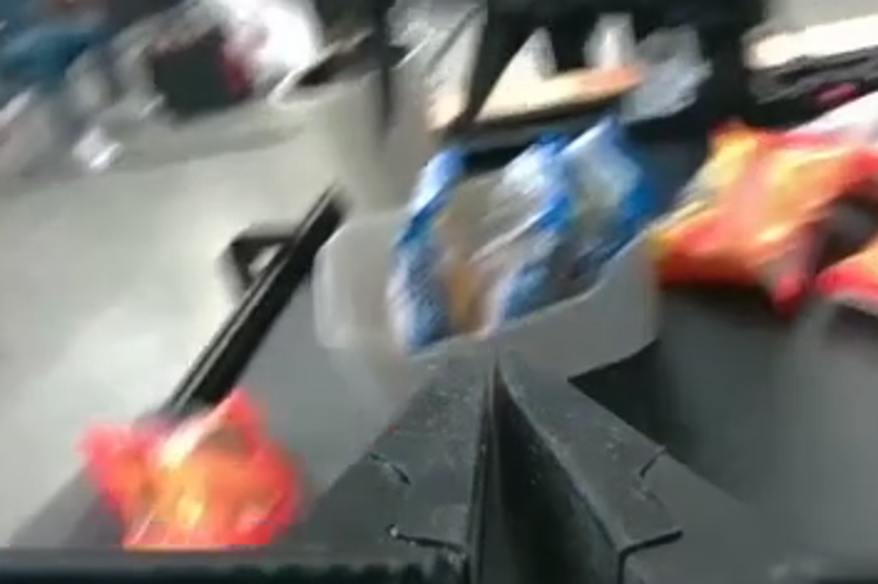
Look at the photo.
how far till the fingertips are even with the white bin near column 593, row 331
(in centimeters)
32.1
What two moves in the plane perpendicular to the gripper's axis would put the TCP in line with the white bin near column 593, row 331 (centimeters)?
right: 9.1 and down: 15.0
